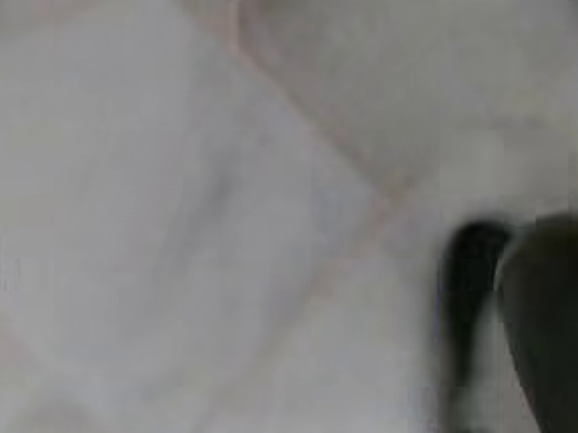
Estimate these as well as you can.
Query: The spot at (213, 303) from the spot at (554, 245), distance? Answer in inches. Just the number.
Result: 21.2
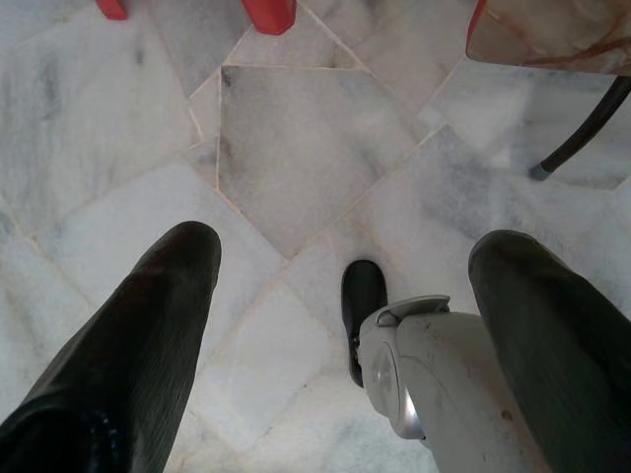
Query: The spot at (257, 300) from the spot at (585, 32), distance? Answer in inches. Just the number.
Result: 20.6
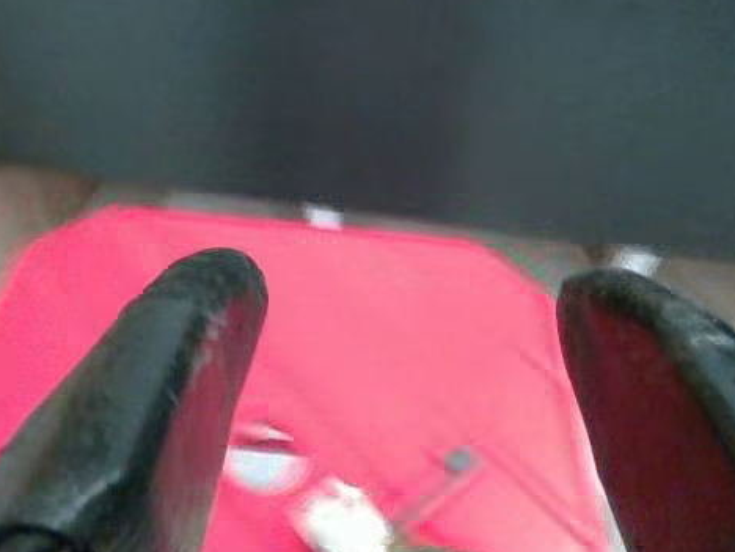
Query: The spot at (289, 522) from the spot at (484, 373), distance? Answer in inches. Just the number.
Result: 4.6
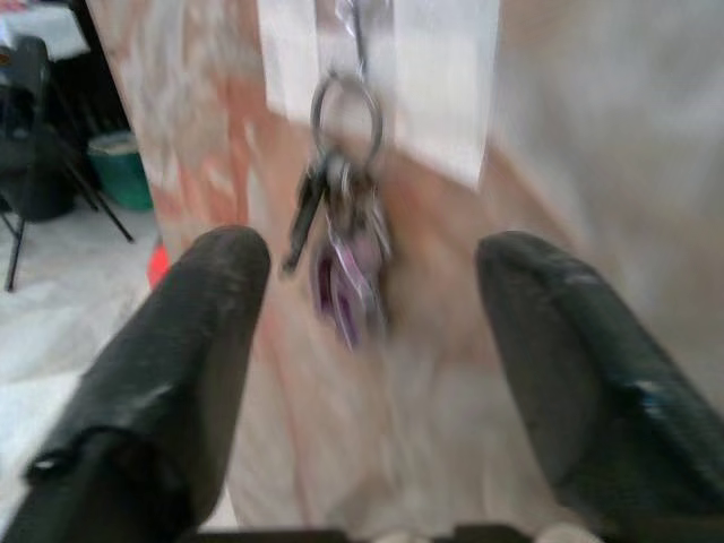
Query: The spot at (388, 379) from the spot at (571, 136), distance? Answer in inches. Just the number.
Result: 5.5
